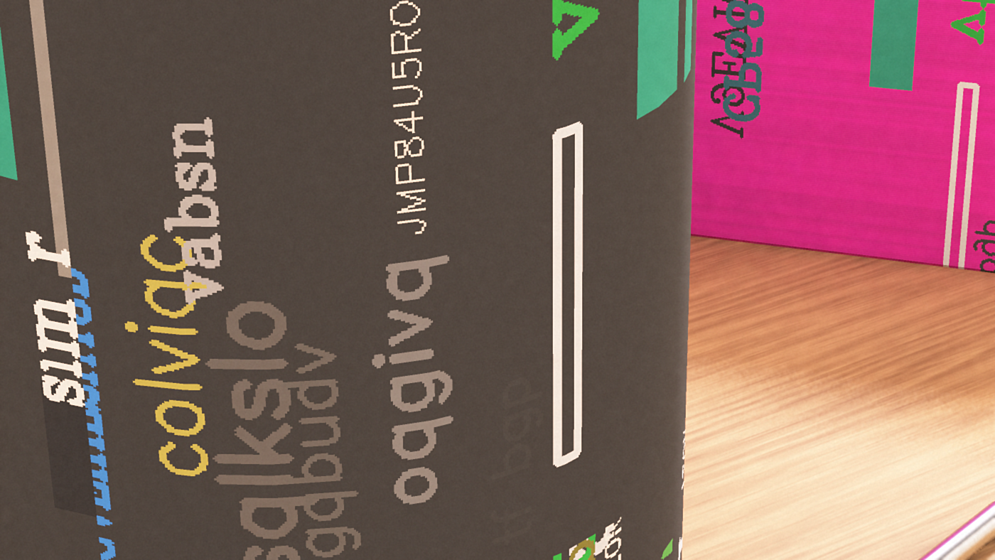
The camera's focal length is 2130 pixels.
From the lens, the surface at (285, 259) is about 19.3 centimeters away.
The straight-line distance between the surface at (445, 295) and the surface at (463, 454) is 1.7 centimeters.
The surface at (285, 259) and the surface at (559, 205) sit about 2.7 centimeters from each other.
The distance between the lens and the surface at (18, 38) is 18.9 centimeters.
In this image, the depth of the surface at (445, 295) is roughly 19.8 centimeters.
